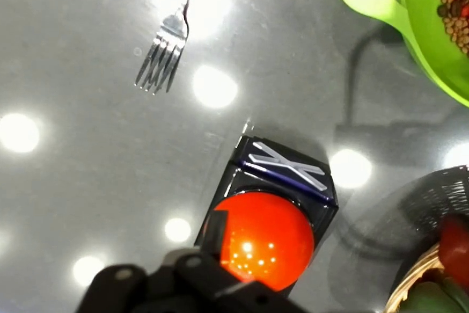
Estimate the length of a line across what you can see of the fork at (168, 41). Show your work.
Physical size ~ 2.7 cm
Edge pixels: (156, 35), (184, 48)
Apparent size = sqrt((184 - 156)**2 + (48 - 35)**2) = 31 px
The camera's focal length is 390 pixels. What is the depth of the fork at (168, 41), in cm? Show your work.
Distance from the camera = focal length * physical size / apparent size = 390 * 2.7 / 31 = 34.0 cm
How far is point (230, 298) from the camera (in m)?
0.09
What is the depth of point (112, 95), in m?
0.37
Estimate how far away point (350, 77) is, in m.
0.34
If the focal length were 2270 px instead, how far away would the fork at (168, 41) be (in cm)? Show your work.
Distance from the camera = focal length * physical size / apparent size = 2270 * 2.7 / 31 = 197.7 cm
